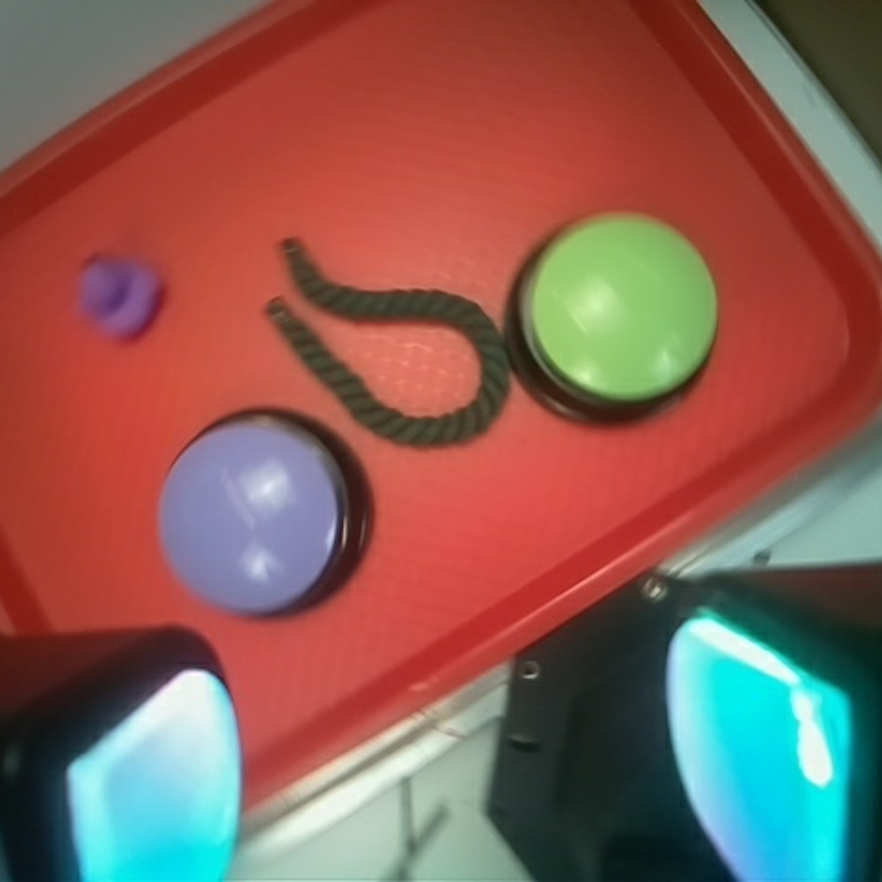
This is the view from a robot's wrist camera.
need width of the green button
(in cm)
Roughly 7.4 cm

